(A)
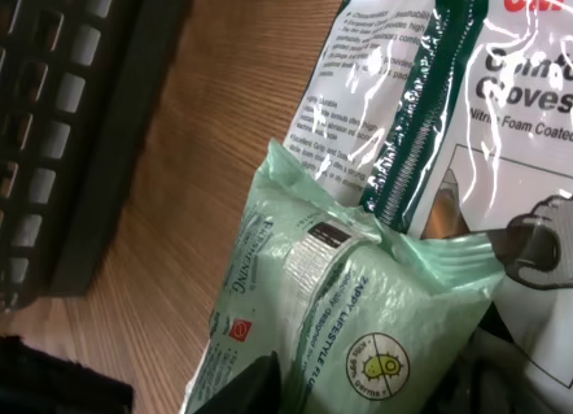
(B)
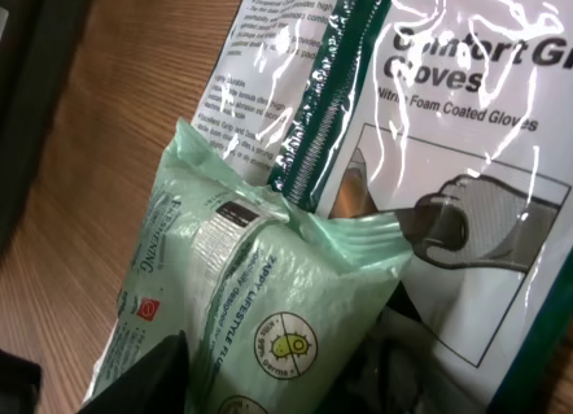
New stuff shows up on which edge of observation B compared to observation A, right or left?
Right.
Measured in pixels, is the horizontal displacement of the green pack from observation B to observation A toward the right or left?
Right.
